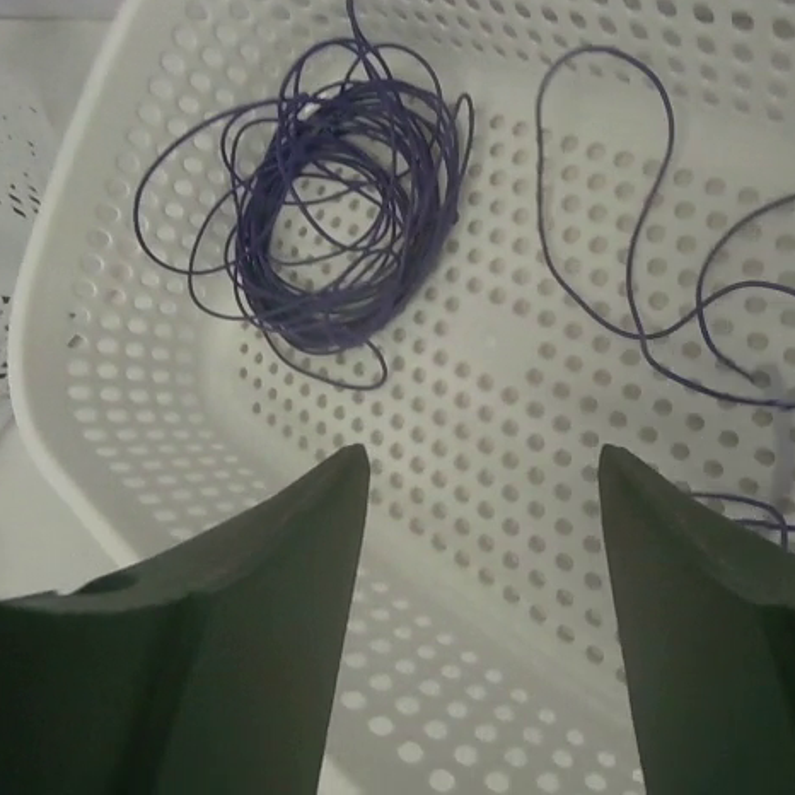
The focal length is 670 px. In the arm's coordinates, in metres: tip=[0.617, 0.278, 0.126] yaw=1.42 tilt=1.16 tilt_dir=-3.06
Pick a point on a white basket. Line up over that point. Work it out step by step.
White basket: at (480, 683)
Going straight down, the gripper lands at: (611, 495)
Error right in the picture: about -0.041 m
Error up in the picture: about -0.062 m
Picture right, in the arm's axes = (cos(yaw), sin(yaw)) = (cos(1.42), sin(1.42)) = (0.150, 0.989)
Picture up, in the arm's axes = (-sin(yaw), cos(yaw)) = (-0.989, 0.150)
Move = error right * picture right + error up * picture up = -0.041 * (0.150, 0.989) + (-0.062) * (-0.989, 0.150) = (0.055, -0.050) m
New position = tip + move = (0.617, 0.278) + (0.055, -0.050) = (0.672, 0.228) m
Length of the move = sqrt(0.055^2 + (-0.050)^2) = 0.074 m
Lined up before moving (within 0.02 m)? 0.074 >= 0.02, so no
